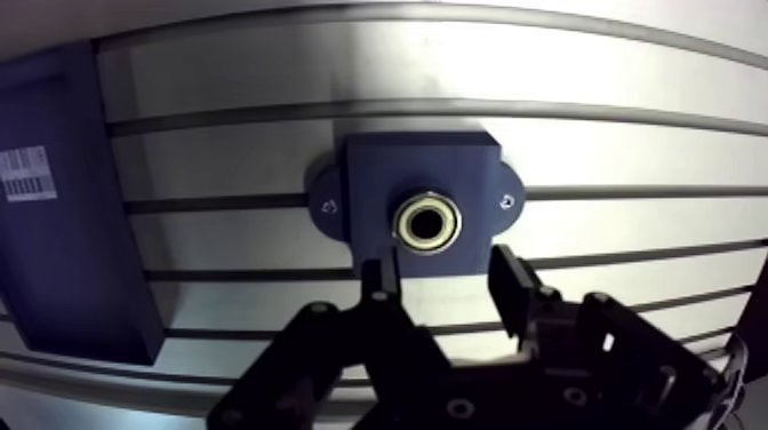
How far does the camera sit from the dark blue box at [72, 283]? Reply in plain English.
Relative to the camera, the dark blue box at [72, 283] sits at a depth of 25.8 centimeters.

